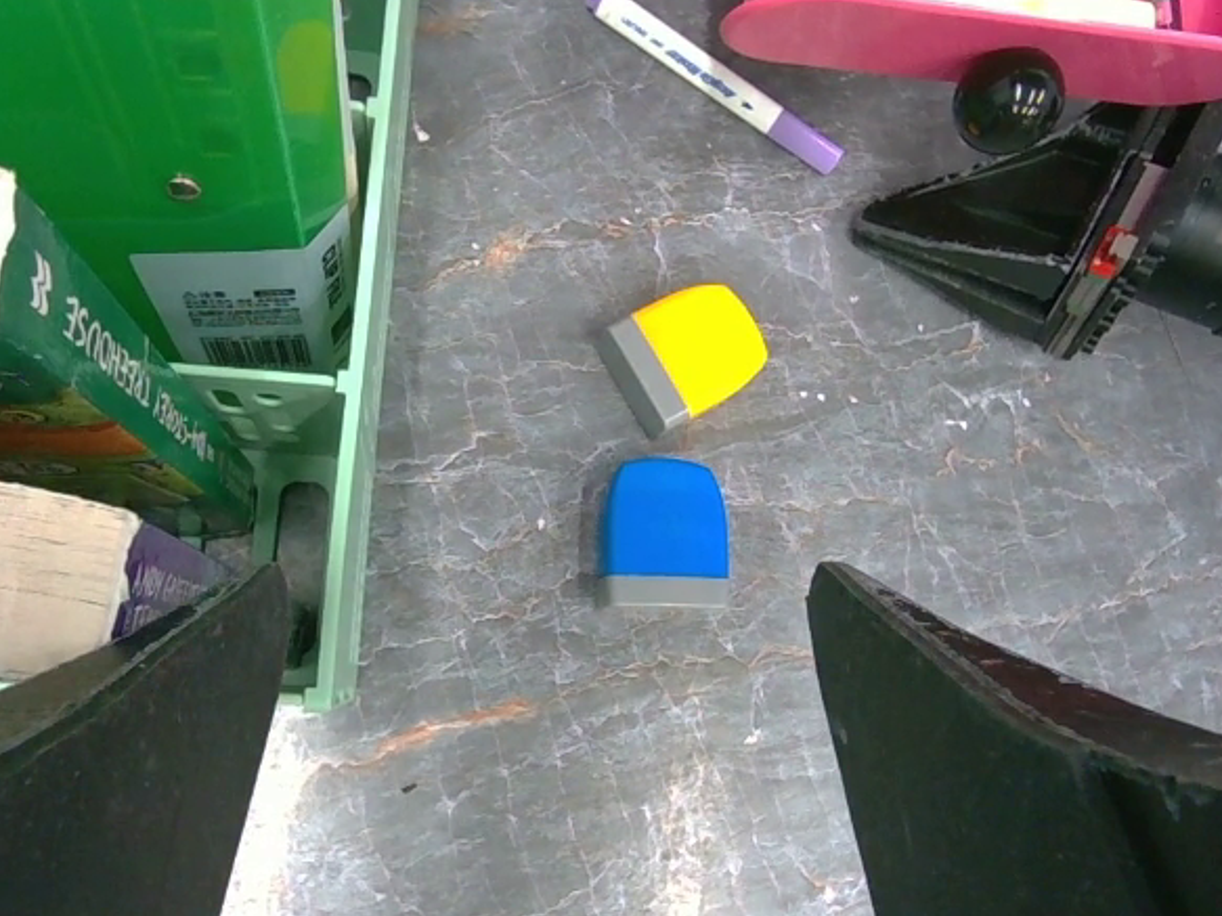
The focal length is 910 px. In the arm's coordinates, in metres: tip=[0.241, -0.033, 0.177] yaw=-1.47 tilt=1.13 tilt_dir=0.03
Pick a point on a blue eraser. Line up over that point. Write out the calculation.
Blue eraser: pixel (665, 529)
Where the gripper would land: (475, 646)
Offset right in the picture ≈ 0.063 m
Offset up in the picture ≈ 0.038 m
Picture right, in the arm's axes = (cos(yaw), sin(yaw)) = (cos(-1.47), sin(-1.47)) = (0.101, -0.995)
Picture up, in the arm's axes = (-sin(yaw), cos(yaw)) = (0.995, 0.101)
Move = offset right · picture right + offset up · picture up = 0.063 · (0.101, -0.995) + 0.038 · (0.995, 0.101) = (0.044, -0.059) m
Target = tip + move = (0.241, -0.033) + (0.044, -0.059) = (0.285, -0.092) m
Length of the move = √(0.044² + (-0.059)²) = 0.074 m
Lined up to begin with (within 0.02 m)? 0.074 ≥ 0.02, so no
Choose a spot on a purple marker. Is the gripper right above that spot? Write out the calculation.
Purple marker: pixel (719, 89)
Where the gripper would land: (475, 646)
Offset right in the picture ≈ 0.095 m
Offset up in the picture ≈ 0.222 m
Picture right, in the arm's axes = (cos(yaw), sin(yaw)) = (cos(-1.47), sin(-1.47)) = (0.101, -0.995)
Picture up, in the arm's axes = (-sin(yaw), cos(yaw)) = (0.995, 0.101)
Move = offset right · picture right + offset up · picture up = 0.095 · (0.101, -0.995) + 0.222 · (0.995, 0.101) = (0.230, -0.072) m
Target = tip + move = (0.241, -0.033) + (0.230, -0.072) = (0.471, -0.105) m
Length of the move = √(0.230² + (-0.072)²) = 0.241 m
Lined up (within 0.02 m)? 0.241 ≥ 0.02, so no
